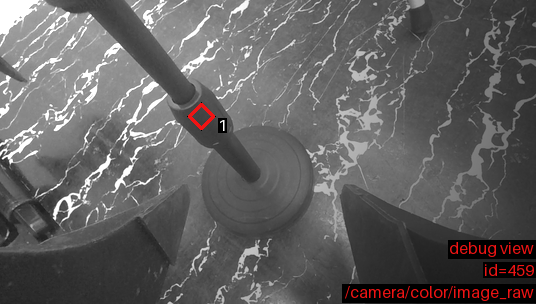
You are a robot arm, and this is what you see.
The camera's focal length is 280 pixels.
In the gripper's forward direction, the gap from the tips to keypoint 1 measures 31 mm.
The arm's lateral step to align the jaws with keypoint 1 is 34 mm left.
